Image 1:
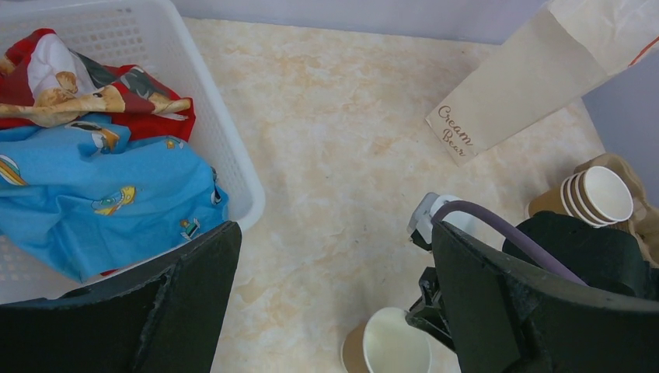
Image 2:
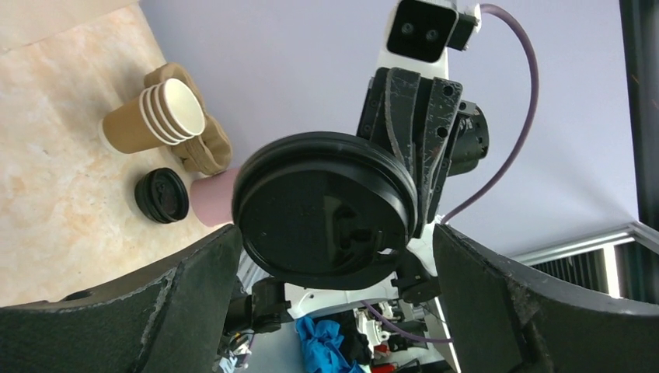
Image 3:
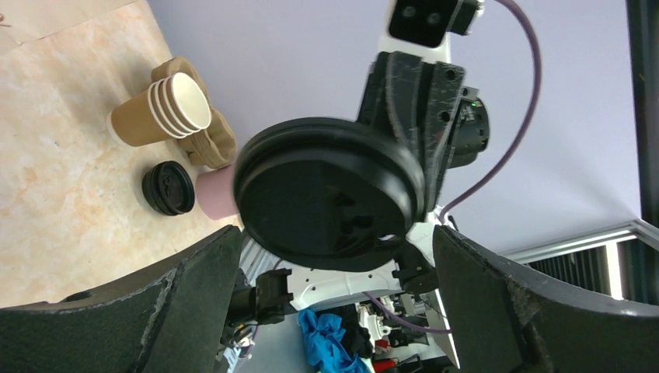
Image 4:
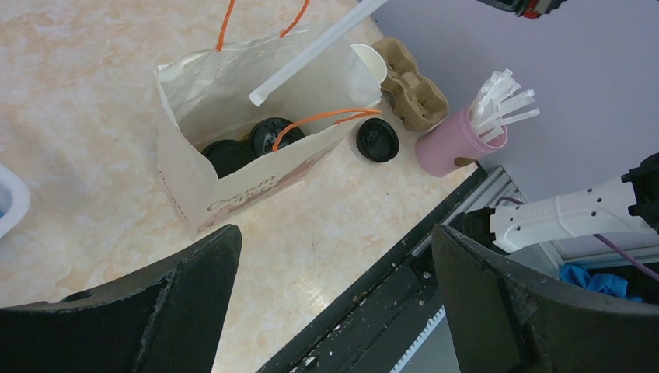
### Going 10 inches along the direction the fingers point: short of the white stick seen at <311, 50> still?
No

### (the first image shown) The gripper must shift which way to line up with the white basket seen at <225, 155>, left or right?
Left

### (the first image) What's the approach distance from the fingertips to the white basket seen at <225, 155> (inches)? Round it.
9 inches

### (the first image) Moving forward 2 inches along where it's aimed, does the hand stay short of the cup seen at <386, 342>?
No

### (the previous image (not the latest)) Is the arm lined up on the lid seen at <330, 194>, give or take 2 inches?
Yes

